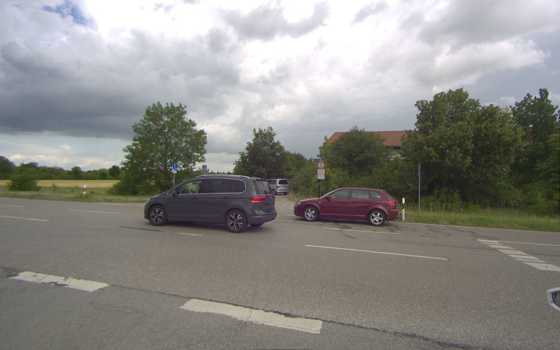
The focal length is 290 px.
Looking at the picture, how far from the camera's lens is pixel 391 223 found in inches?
441

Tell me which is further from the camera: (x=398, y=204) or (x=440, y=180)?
(x=440, y=180)

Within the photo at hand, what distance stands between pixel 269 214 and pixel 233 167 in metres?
35.1

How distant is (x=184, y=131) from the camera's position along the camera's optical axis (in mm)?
28078

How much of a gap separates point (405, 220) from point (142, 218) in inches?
378

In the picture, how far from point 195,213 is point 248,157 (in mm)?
33434

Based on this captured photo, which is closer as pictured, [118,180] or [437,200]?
[437,200]

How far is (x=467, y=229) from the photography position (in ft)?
33.5

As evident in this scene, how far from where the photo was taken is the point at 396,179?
82.6 ft

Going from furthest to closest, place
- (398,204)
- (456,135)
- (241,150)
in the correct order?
(241,150), (456,135), (398,204)

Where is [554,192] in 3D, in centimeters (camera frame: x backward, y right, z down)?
(-1798, 1703, 90)

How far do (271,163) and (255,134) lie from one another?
15.5 ft

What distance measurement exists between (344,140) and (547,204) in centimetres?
1611

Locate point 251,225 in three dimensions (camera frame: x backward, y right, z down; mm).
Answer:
(-9540, -1012, 1557)

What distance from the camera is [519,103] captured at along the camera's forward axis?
2465 cm

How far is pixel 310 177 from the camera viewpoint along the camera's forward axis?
28.6m

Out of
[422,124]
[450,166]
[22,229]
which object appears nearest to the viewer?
[22,229]

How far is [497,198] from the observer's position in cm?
2120

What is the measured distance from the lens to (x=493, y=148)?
1846 cm

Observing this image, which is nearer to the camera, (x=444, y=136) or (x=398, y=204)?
(x=398, y=204)

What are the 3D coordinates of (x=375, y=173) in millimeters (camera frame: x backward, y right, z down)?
(-25695, 8318, -267)

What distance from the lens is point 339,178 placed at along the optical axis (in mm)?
24912

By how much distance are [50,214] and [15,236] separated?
4652 mm
